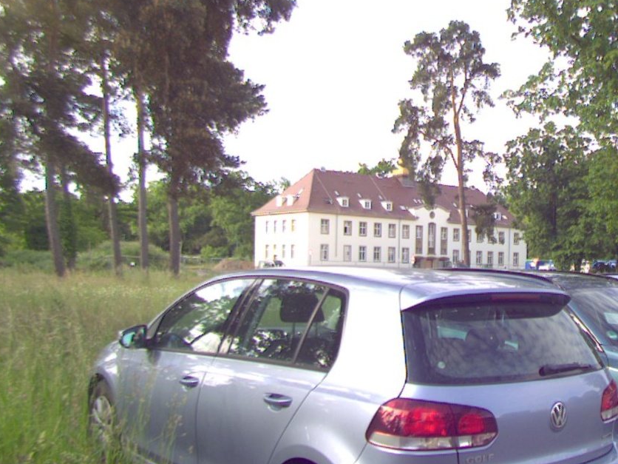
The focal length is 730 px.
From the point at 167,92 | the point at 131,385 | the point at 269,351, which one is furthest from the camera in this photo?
the point at 167,92

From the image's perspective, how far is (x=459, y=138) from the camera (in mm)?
60647

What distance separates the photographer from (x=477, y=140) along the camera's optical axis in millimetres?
61144

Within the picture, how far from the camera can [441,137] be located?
6261cm

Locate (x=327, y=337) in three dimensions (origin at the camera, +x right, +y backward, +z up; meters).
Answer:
(0.09, -3.41, -0.47)

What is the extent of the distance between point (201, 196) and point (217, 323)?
49.0 meters

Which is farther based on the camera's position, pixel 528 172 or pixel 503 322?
pixel 528 172

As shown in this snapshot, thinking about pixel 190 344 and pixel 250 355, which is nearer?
pixel 250 355

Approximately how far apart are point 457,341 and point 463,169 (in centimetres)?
6098

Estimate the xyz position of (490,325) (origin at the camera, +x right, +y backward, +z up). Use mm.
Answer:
(864, -3408, -429)

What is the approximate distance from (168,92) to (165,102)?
0.68ft

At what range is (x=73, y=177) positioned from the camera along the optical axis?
10131mm

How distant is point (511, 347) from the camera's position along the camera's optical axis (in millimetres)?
3460

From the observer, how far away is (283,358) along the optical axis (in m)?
3.57

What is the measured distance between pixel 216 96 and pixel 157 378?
509cm

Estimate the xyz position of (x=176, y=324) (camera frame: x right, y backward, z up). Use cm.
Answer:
(-78, -465, -54)

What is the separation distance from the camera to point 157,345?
472 centimetres

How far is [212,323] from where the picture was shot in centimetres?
426

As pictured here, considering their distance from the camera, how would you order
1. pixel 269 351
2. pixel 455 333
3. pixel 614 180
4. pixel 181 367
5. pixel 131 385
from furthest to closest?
pixel 614 180, pixel 131 385, pixel 181 367, pixel 269 351, pixel 455 333

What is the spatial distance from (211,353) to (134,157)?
4229 mm

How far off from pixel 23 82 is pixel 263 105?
13.5ft

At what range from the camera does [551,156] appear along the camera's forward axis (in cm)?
7584

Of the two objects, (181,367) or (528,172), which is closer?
(181,367)
